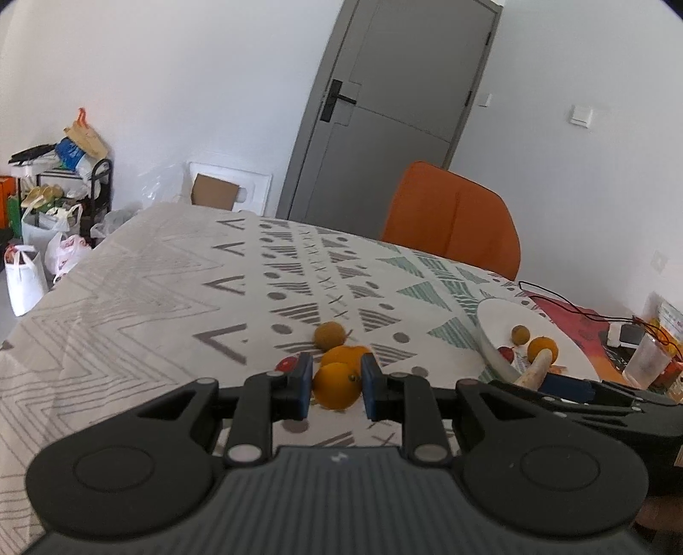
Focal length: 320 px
Q: Is it the case that pixel (386, 145) lies farther from the camera than pixel (416, 170)? Write 1 for yes and 0 for no.
A: 1
Q: the depth at pixel (354, 233)? (Unit: m)
A: 1.814 m
Q: Checking: how far is pixel (140, 316) from my camera right now? (Unit: m)
A: 0.223 m
Q: Which is closer: pixel (430, 84), pixel (254, 240)?
A: pixel (254, 240)
Q: Depth to pixel (250, 351), please. (Unit: m)
A: 0.237 m
